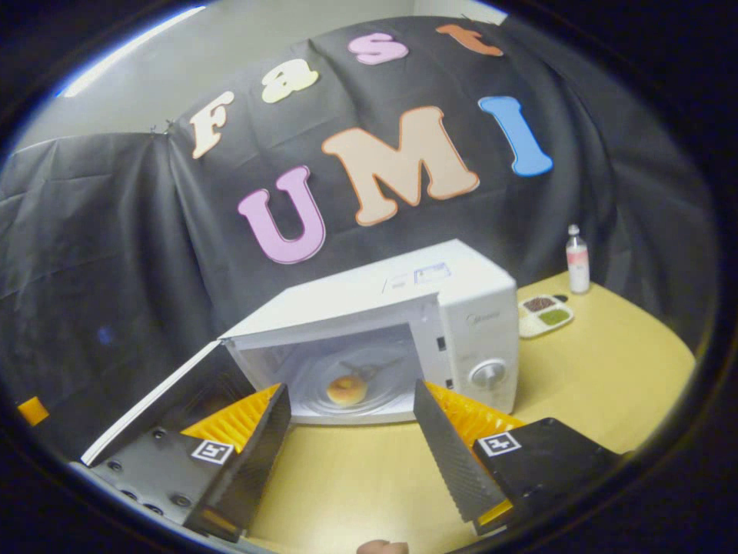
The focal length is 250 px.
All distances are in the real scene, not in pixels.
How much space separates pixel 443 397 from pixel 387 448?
274 millimetres

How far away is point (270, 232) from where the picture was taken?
0.74 meters

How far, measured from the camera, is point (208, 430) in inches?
2.77

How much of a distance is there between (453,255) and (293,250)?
0.52 meters

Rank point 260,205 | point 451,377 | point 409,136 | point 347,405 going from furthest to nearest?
point 260,205 → point 409,136 → point 347,405 → point 451,377

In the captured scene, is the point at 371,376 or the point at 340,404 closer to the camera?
the point at 340,404

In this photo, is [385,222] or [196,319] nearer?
[385,222]

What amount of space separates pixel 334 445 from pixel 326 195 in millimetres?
684

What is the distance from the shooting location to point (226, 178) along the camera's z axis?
707 mm

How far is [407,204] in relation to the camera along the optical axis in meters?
0.64

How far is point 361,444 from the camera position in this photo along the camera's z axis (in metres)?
0.30

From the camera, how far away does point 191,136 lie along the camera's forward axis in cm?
68.1

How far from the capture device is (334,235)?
0.70 metres

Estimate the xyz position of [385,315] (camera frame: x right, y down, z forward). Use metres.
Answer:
(0.019, 0.048, 0.271)

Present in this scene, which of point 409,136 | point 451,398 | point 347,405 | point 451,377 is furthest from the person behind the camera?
point 409,136

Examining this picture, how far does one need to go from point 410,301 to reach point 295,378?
0.32m

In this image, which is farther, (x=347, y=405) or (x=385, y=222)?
(x=385, y=222)

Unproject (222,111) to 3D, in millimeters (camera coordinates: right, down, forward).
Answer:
(-561, -764, 636)

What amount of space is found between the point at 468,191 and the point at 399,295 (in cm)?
49.6

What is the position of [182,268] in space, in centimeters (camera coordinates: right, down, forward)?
(-72.8, -4.5, 76.4)

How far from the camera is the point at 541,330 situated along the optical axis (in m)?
0.43

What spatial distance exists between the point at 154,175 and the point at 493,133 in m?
1.27

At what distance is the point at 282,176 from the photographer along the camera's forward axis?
2.209 ft
